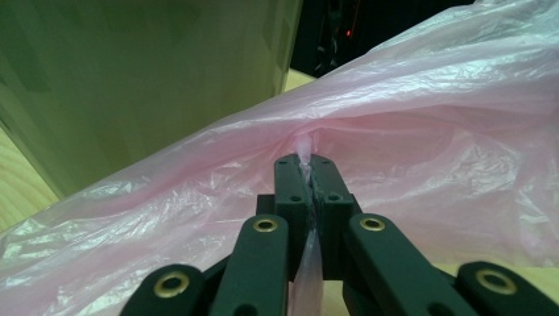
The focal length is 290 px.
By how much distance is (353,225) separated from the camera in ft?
0.230

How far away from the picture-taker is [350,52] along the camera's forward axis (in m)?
1.947

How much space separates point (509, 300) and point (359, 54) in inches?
79.49

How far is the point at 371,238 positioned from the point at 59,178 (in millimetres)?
191

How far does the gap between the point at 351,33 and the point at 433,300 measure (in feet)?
6.781

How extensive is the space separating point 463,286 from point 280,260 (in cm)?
3.6

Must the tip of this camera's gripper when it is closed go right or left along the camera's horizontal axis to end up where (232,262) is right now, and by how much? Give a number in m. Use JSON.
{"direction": "left", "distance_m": 0.018}

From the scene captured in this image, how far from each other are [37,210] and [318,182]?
0.818ft

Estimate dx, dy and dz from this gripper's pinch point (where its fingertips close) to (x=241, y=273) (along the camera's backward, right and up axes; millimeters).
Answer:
(56, -16, -16)

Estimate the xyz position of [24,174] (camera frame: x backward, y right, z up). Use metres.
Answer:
(-0.255, -0.228, -0.015)

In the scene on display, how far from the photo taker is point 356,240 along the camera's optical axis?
66mm

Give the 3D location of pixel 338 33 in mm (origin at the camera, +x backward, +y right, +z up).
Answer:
(-1791, 372, 780)

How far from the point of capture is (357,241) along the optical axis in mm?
65

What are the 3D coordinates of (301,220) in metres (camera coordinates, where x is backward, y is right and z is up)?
(-0.079, 0.006, -0.017)

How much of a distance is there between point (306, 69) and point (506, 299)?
1.666 m

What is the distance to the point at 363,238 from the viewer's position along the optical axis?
65mm

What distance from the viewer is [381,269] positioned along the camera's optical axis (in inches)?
2.19

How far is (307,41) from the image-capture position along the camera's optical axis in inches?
60.63

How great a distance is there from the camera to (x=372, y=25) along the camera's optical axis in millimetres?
1695

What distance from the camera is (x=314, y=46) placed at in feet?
5.098

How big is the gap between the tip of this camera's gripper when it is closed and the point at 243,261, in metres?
0.057
